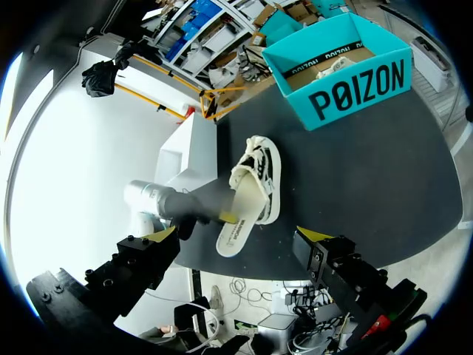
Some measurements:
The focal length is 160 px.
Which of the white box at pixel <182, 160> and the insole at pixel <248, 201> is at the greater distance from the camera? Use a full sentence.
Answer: Of the white box at pixel <182, 160> and the insole at pixel <248, 201>, the one farther from the camera is the white box.
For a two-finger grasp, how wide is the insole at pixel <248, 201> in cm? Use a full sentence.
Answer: The true width of the insole at pixel <248, 201> is 5.7 cm.
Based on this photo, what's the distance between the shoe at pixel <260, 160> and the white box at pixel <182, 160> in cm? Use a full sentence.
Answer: Measured point to point, the shoe at pixel <260, 160> and the white box at pixel <182, 160> are 63.9 cm apart.
